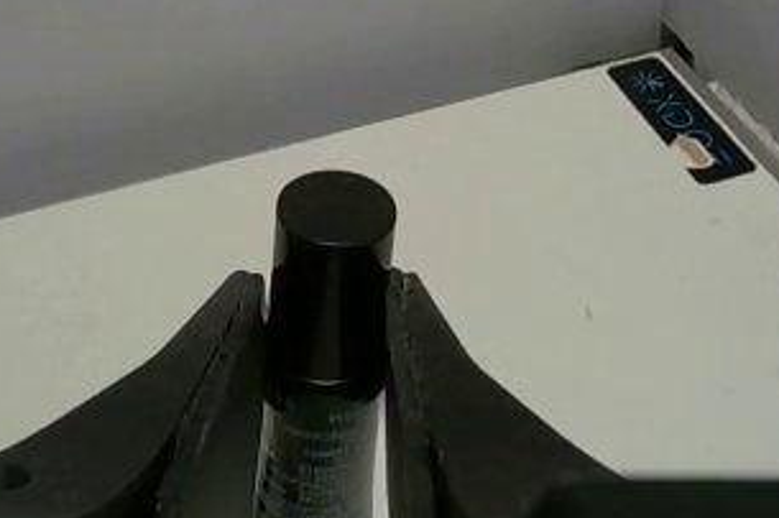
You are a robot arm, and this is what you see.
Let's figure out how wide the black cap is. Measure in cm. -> approx. 1.5 cm
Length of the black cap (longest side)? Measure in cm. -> approx. 2.8 cm
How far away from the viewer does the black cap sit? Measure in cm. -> approx. 12.7 cm
